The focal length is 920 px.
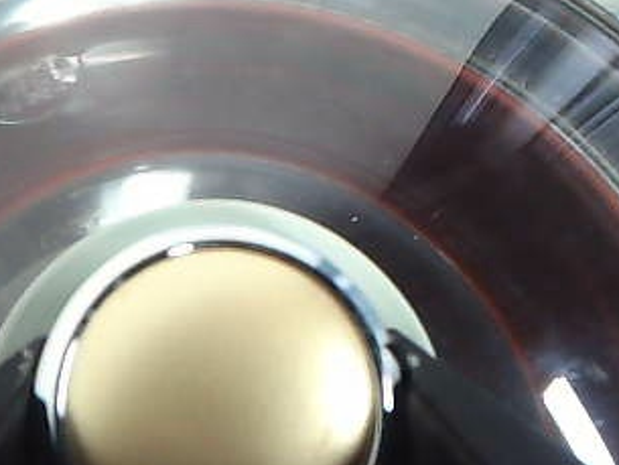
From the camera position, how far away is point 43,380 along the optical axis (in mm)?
109

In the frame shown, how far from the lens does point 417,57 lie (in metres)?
0.205

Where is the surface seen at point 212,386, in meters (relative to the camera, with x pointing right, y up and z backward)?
(-0.011, -0.018, -0.109)

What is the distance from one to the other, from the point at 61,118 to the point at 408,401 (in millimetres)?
121

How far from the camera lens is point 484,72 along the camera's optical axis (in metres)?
0.203

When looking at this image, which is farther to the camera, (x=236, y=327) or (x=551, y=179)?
(x=551, y=179)

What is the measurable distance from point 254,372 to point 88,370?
0.064 feet

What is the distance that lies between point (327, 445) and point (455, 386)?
0.057 ft

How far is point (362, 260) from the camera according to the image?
0.451 feet

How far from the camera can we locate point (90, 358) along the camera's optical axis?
0.108m

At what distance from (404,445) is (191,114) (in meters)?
0.111

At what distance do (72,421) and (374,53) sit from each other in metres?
0.124

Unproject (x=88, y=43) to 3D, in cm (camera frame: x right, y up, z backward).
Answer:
(-4.9, 4.2, -20.1)

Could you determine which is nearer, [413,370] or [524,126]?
[413,370]

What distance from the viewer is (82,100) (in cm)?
20.6

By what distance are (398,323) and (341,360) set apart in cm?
2.8

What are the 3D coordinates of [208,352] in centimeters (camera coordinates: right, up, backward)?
(-1.2, -1.4, -10.9)

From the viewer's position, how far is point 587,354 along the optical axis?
202 millimetres

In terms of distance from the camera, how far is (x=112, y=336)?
4.28 inches

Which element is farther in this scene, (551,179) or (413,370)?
(551,179)

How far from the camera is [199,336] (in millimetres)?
110
